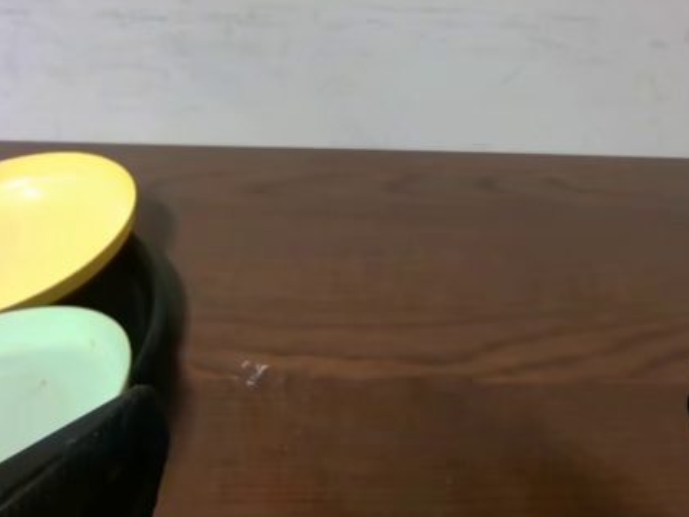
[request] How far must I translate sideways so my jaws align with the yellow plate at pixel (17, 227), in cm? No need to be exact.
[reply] From here, 30 cm left.
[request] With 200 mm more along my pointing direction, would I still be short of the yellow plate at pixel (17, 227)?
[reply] yes
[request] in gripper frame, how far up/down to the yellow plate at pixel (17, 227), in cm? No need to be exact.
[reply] It's 10 cm down.
